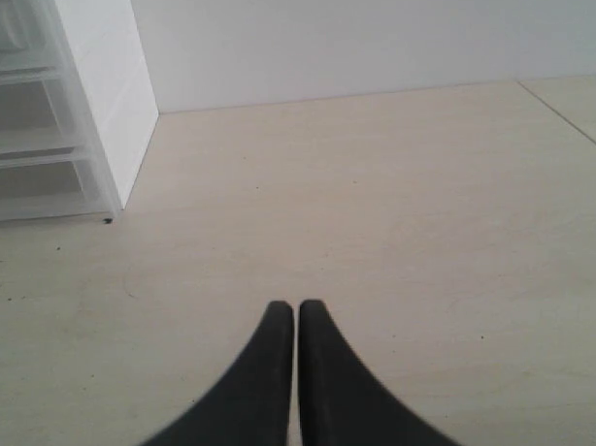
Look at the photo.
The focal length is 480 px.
<question>What's the camera depth reading for the spot at (314, 328)? [mm] Number only.</question>
<answer>100</answer>
<question>What's the camera depth reading for the spot at (88, 11)? [mm] Number only.</question>
<answer>426</answer>
<question>What's the camera depth reading for the spot at (105, 227)? [mm] Number only.</question>
<answer>457</answer>
